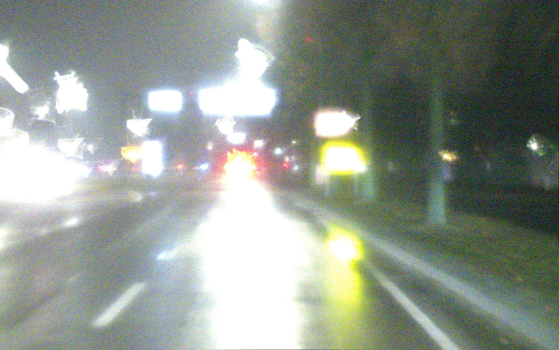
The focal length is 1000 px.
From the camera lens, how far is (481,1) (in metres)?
20.6

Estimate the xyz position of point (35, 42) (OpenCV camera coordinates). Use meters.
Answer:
(-8.05, -4.26, 33.17)

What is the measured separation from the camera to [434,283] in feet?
40.5

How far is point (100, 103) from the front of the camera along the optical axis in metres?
72.9

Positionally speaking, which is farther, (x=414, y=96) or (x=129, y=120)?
(x=129, y=120)

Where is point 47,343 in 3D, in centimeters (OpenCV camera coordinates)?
(-193, 143, 840)

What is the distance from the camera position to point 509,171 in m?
59.3

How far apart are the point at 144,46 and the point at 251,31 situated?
7929 millimetres

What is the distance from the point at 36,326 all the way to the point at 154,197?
6476 centimetres

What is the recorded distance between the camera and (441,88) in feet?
63.6

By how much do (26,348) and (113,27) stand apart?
66201mm

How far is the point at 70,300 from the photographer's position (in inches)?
424

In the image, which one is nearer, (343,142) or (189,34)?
(343,142)

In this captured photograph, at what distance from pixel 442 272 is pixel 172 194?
6220 centimetres

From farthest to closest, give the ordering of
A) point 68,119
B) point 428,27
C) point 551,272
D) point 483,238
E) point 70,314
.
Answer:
point 68,119 → point 428,27 → point 483,238 → point 551,272 → point 70,314

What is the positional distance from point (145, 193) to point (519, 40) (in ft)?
190

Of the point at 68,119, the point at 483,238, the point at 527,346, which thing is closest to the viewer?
the point at 527,346

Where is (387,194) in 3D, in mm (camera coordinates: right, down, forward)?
(3730, 782, 33731)

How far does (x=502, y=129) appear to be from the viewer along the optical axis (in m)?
62.3

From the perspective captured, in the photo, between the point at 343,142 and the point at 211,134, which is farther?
the point at 211,134

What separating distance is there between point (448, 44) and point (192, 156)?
181 ft

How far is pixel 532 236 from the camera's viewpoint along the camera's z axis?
18.2 metres

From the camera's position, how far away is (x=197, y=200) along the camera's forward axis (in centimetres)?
7393
